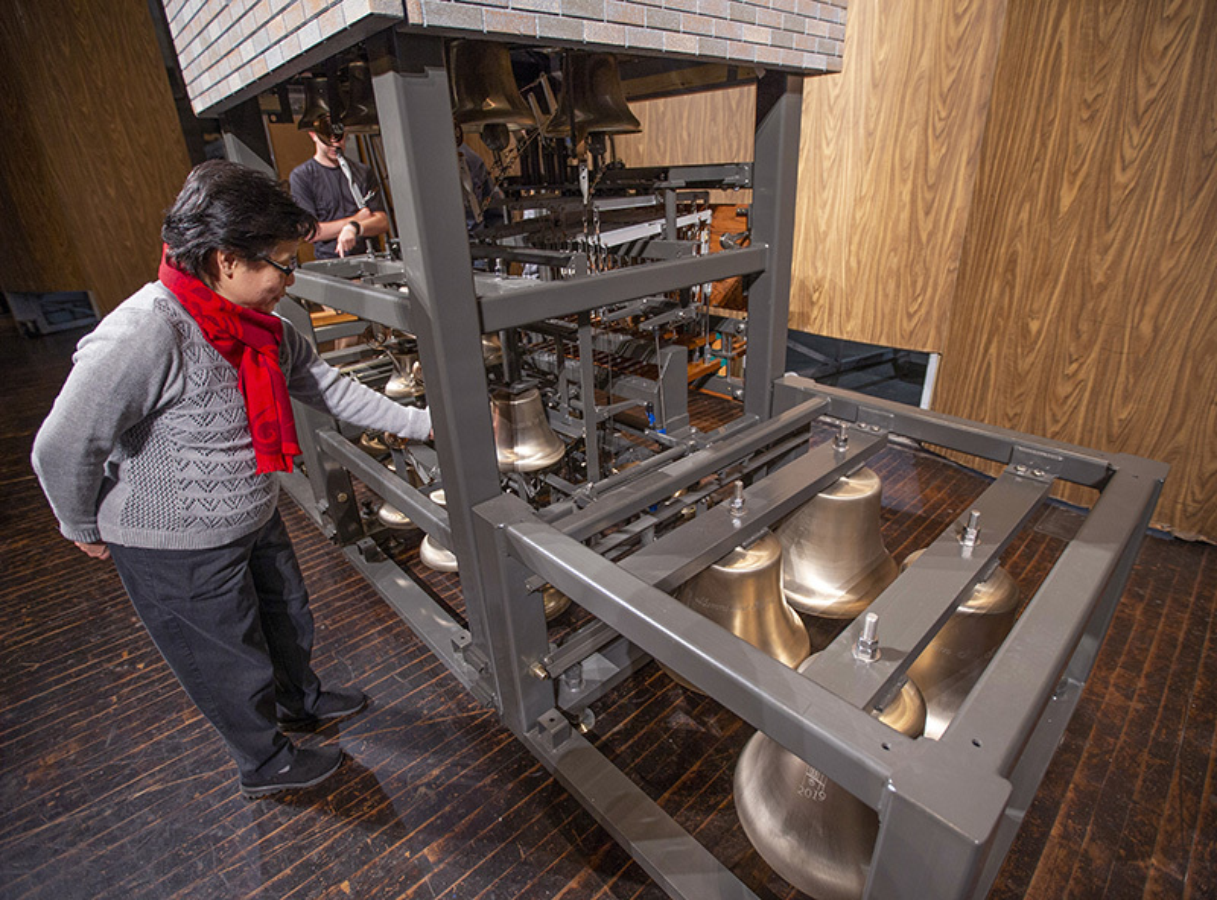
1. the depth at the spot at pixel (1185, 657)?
~2.49 m
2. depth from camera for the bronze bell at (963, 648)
~1.70 m
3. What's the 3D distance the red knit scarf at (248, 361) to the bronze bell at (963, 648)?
~1.72 m
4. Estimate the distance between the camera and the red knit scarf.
~1.72 m
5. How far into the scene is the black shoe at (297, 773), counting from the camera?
~2.13 m
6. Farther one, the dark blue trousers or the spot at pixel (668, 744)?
the spot at pixel (668, 744)
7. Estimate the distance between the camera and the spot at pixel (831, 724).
~1.10 m
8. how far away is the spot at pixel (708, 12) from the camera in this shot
~1.70 m
